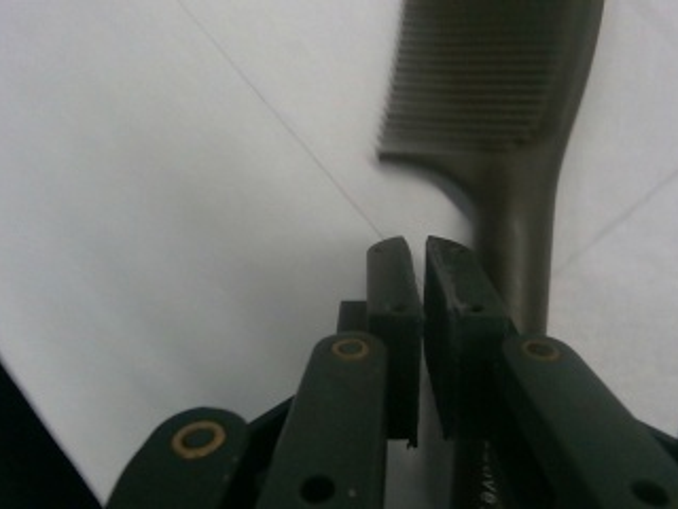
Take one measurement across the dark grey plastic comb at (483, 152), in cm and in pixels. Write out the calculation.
Actual span: about 4.7 cm
Edges: (381, 134), (559, 166)
Span in the image = sqrt((559 - 381)^2 + (166 - 134)^2) = 181 px
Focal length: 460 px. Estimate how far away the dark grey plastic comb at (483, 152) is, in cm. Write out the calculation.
Depth = focal length * actual span / span in the image = 460 * 4.7 / 181 = 11.9 cm
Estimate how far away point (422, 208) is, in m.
0.125
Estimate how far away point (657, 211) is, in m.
0.118
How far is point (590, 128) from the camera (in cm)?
12.1
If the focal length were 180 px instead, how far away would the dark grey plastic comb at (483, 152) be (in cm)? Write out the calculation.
Depth = focal length * actual span / span in the image = 180 * 4.7 / 181 = 4.7 cm
